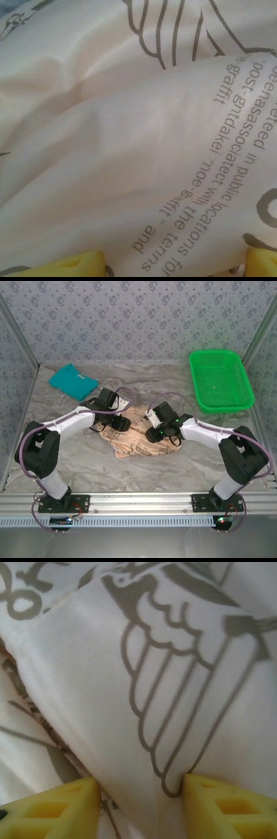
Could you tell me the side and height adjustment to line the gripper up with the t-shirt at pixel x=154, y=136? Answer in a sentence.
Move 8 millimeters to the left and 38 millimeters up to align with the t-shirt at pixel x=154, y=136.
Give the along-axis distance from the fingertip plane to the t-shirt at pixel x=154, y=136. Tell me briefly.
26 millimeters forward.
